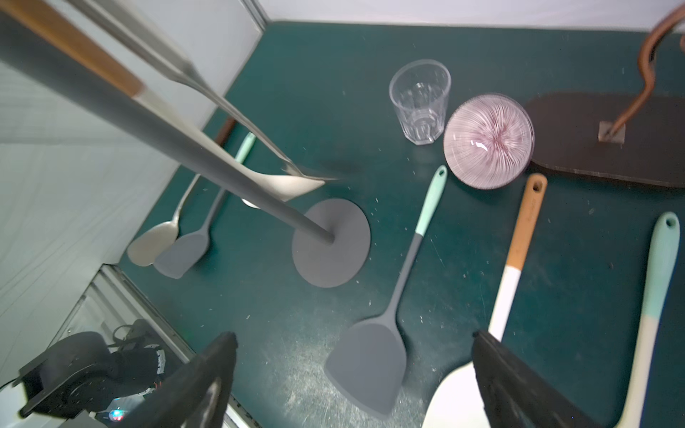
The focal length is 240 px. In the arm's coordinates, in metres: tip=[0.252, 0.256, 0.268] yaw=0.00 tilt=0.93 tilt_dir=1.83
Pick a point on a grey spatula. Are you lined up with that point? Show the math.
Grey spatula: pixel (365, 366)
Where the gripper would land if lowered straight down: (415, 332)
Error right in the image ≈ -0.070 m
Error up in the image ≈ -0.040 m
Image right, in the arm's axes = (cos(yaw), sin(yaw)) = (cos(0.00), sin(0.00)) = (1.000, 0.000)
Image up, in the arm's axes = (-sin(yaw), cos(yaw)) = (0.000, 1.000)
Move = error right · image right + error up · image up = -0.070 · (1.000, 0.000) + (-0.040) · (0.000, 1.000) = (-0.070, -0.040) m
Goal = tip + move = (0.252, 0.256) + (-0.070, -0.040) = (0.182, 0.216) m
Distance to move = √((-0.070)² + (-0.040)²) = 0.081 m
Lined up (within 0.02 m)? 0.081 ≥ 0.02, so no
